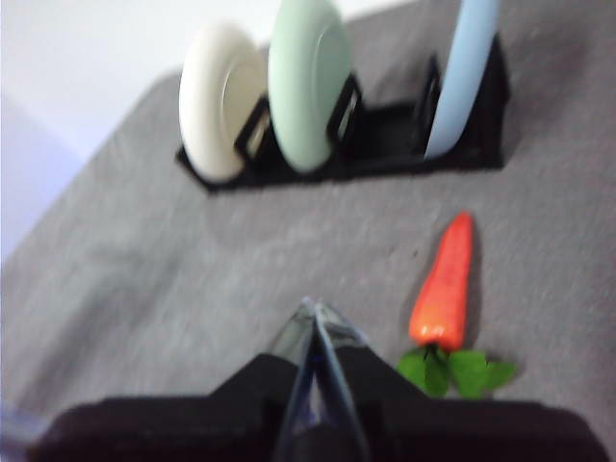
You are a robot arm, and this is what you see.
From where this photo was taken, how far away is the plate at (223, 82) (metres)? Roughly is fine. Digits only.
0.48
Estimate the physical length of the plate at (223, 82) from the picture. Measure in metres. Roughly is fine. Digits only.
0.17
